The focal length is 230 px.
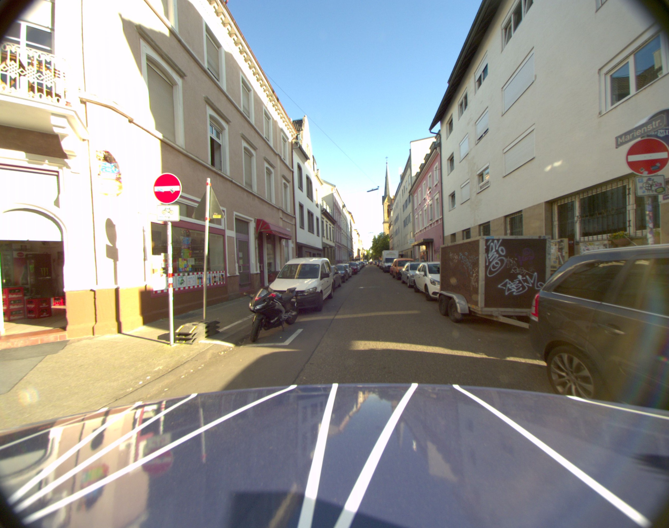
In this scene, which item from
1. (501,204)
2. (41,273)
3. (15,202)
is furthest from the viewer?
(501,204)

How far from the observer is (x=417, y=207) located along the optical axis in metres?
29.9

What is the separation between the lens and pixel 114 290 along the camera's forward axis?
17.3 feet

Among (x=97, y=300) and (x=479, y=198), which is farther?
(x=479, y=198)

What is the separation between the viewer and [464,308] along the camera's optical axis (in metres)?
5.47

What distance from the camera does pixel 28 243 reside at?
4.69 meters

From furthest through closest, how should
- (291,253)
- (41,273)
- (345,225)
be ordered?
(345,225) → (291,253) → (41,273)

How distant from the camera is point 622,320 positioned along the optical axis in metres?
2.03

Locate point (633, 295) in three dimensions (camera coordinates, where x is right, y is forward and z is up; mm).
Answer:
(2427, 1917, -232)

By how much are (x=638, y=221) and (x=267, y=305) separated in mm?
9072

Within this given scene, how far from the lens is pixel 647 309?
72.5 inches

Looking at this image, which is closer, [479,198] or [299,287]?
[299,287]

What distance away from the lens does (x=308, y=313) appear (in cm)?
816

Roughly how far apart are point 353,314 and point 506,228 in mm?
8442

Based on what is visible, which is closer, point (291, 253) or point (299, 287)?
point (299, 287)

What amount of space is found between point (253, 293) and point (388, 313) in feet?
22.7

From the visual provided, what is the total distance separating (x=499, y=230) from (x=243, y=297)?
12.3 metres

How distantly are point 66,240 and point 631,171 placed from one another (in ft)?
34.0

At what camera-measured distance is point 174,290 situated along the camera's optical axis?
698cm

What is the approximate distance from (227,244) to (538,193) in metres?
12.0

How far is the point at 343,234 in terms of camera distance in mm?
52111

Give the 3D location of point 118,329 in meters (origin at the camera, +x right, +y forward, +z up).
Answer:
(-4.88, 5.26, -1.41)

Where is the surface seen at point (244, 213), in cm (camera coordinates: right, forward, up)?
(-427, 1101, 248)
